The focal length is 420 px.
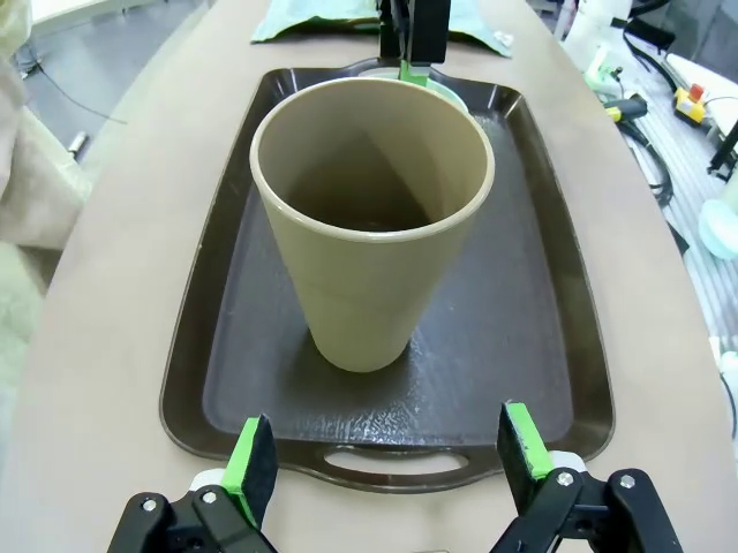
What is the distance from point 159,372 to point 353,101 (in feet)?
0.702

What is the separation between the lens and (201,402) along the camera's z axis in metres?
0.248

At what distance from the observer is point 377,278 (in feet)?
0.469

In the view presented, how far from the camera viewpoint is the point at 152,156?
1.211 ft

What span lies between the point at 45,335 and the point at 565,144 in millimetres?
540

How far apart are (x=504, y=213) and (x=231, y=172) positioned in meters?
0.234

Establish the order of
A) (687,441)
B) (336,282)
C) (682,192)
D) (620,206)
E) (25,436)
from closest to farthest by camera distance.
(336,282) → (25,436) → (687,441) → (620,206) → (682,192)

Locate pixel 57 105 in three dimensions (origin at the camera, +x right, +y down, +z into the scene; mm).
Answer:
(-1893, -1086, 1872)

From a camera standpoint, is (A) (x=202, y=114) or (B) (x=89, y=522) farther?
(A) (x=202, y=114)

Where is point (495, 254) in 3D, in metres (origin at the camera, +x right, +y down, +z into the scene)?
(0.101, -0.024, 0.323)

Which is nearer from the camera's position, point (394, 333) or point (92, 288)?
point (394, 333)

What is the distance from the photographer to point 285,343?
0.898 ft

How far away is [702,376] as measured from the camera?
0.905 feet

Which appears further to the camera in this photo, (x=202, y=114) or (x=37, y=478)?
(x=202, y=114)

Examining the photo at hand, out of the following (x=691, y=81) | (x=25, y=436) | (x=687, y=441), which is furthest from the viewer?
(x=691, y=81)

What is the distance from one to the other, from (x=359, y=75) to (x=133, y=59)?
2.627 metres

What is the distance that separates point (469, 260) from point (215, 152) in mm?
257

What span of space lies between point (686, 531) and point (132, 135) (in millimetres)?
635

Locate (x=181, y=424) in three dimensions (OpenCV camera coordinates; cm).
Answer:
(-11.3, 8.5, 22.6)

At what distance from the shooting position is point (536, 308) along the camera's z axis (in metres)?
0.299

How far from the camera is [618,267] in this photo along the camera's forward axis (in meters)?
0.330

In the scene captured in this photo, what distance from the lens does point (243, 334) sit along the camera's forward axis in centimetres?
27.6

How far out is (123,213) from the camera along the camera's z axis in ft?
1.081
